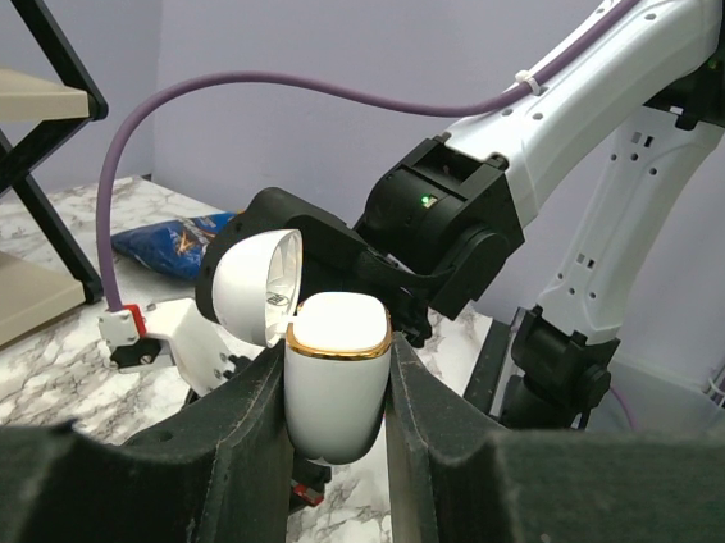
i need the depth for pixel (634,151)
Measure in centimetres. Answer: 38.5 cm.
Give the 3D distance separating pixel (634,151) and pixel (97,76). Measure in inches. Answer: 31.7 in.
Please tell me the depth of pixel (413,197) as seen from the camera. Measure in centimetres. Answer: 27.8 cm.
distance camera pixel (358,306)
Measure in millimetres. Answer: 119 mm.
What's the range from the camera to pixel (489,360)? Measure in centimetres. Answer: 65.8 cm.
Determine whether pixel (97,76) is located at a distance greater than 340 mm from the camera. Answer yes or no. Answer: Yes.
